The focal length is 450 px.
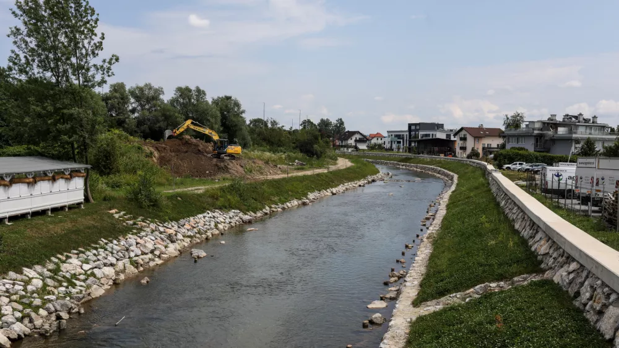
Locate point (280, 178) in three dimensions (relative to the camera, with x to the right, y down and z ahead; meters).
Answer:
(-3.42, 0.54, 52.22)

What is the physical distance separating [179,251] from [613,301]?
889 inches

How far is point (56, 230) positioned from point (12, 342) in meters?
8.11

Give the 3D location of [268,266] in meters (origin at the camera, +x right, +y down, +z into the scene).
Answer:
(-2.20, 5.01, 24.36)

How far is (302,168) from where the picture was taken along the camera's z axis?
70.3 m

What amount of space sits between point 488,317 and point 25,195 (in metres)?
21.3

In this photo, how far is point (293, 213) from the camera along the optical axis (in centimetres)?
4159

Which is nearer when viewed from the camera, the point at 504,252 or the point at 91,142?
the point at 504,252

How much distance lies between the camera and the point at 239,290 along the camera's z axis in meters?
20.5

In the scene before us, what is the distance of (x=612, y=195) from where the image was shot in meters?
21.8

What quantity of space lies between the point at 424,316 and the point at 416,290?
12.0 ft

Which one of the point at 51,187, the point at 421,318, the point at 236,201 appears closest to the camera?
the point at 421,318

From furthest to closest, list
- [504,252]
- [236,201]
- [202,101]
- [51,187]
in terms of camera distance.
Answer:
[202,101] → [236,201] → [51,187] → [504,252]

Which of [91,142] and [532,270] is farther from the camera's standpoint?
[91,142]

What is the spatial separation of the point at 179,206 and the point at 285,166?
110 ft

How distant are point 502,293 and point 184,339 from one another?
10706mm

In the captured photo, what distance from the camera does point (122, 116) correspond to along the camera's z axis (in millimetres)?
66438

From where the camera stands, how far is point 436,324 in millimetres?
13727

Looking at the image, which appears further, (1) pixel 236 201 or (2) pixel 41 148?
(1) pixel 236 201

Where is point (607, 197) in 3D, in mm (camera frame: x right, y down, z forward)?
(13996, 1090, 21109)

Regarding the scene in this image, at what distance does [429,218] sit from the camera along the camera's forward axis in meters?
38.4

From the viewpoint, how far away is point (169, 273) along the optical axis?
23.0 meters

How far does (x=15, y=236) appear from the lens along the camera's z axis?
19.7 metres
